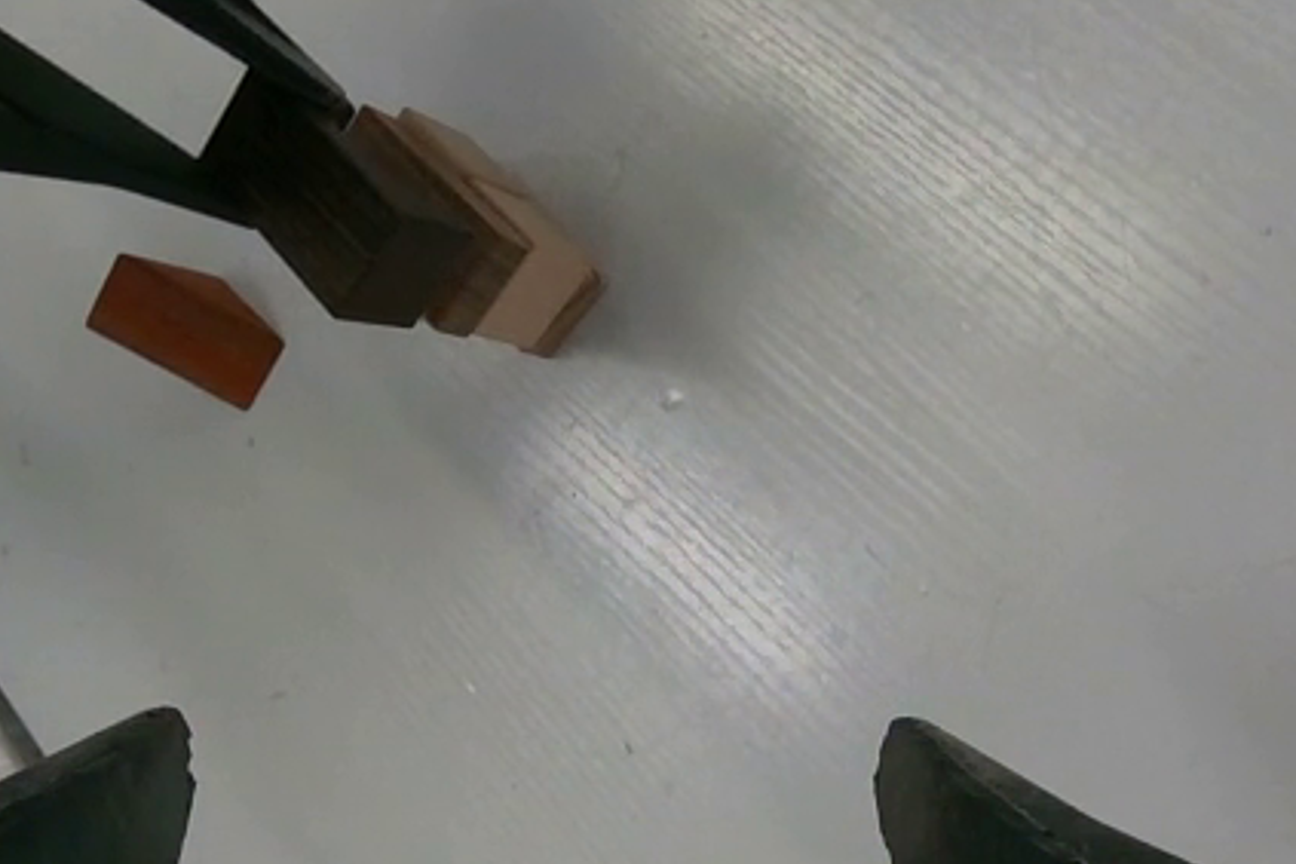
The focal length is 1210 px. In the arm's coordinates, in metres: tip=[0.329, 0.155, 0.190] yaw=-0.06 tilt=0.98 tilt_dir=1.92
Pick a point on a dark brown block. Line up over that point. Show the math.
Dark brown block: pixel (185, 320)
Going straight down, the gripper lands at: (923, 659)
Error right in the picture ≈ -0.234 m
Error up in the picture ≈ 0.105 m
Picture right, in the arm's axes = (cos(yaw), sin(yaw)) = (cos(-0.06), sin(-0.06)) = (0.998, -0.060)
Picture up, in the arm's axes = (-sin(yaw), cos(yaw)) = (0.060, 0.998)
Move = error right · picture right + error up · picture up = -0.234 · (0.998, -0.060) + 0.105 · (0.060, 0.998) = (-0.227, 0.119) m
Goal = tip + move = (0.329, 0.155) + (-0.227, 0.119) = (0.102, 0.274) m
Length of the move = √((-0.227)² + 0.119²) = 0.256 m
Lined up before the move (within 0.02 m)? 0.256 ≥ 0.02, so no
